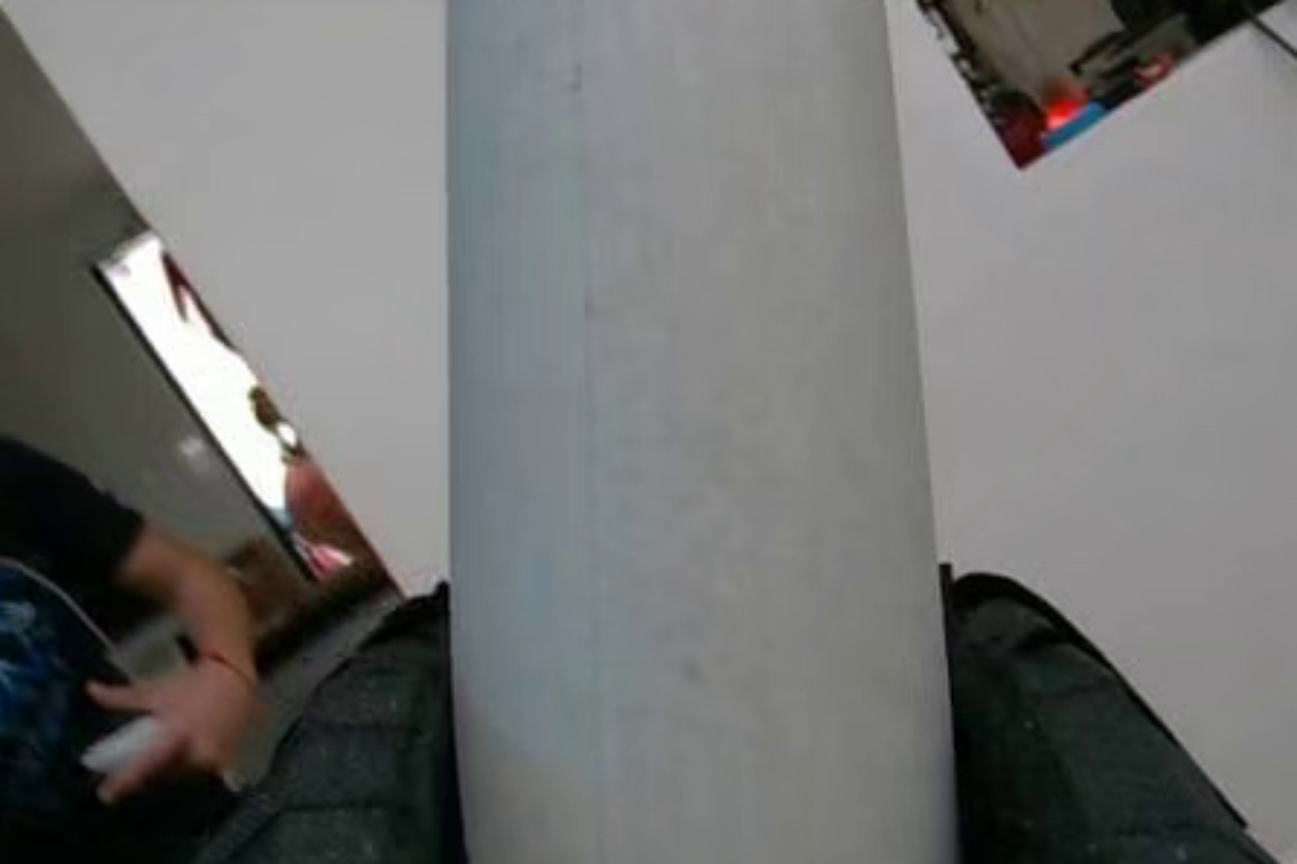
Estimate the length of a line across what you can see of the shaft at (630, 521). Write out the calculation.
Physical size ≈ 3.2 cm
Opposite edges: (451, 532), (927, 505)
Apparent size = √((927 - 451)² + (532 - 505)²) = 477 px
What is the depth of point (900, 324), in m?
0.078
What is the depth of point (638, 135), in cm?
7.2
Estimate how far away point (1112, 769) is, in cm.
7.1
